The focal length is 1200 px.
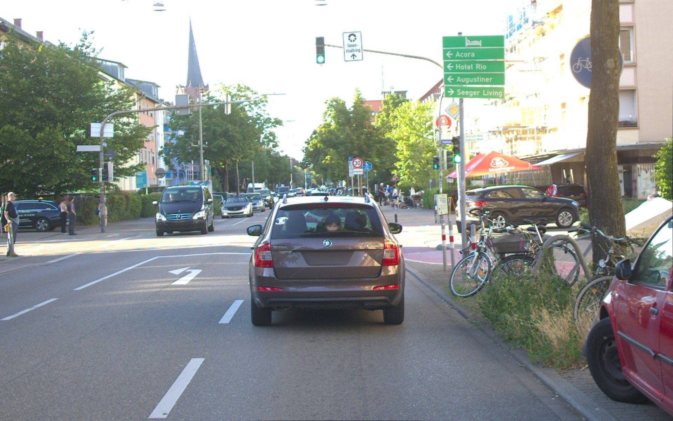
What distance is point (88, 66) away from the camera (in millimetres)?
60075

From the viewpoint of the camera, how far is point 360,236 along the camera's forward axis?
1239cm

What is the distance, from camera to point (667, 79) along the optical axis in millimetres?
52922

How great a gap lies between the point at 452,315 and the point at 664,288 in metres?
7.78

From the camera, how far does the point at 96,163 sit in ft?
199

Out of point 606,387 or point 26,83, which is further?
point 26,83

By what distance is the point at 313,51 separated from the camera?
3656 cm

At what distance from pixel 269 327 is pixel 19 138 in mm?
48740

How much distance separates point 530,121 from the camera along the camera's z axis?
244 ft

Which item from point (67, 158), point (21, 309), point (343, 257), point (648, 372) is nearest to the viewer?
point (648, 372)

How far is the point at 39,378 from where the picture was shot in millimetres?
9818

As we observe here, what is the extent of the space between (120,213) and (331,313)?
181 feet

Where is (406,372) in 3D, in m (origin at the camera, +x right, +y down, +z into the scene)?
(0.62, 1.40, 10.19)

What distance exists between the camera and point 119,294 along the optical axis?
18.4 meters

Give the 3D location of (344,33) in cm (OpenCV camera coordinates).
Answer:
(29, -520, 3636)

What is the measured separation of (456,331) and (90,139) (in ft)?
167

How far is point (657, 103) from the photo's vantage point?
174ft

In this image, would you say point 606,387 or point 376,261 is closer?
point 606,387

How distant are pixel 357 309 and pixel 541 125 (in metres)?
63.4

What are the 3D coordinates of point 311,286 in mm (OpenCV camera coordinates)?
(-236, 811, 12297)

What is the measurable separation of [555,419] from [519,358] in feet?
9.15

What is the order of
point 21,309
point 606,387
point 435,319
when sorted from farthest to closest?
1. point 21,309
2. point 435,319
3. point 606,387

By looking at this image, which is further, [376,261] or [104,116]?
[104,116]
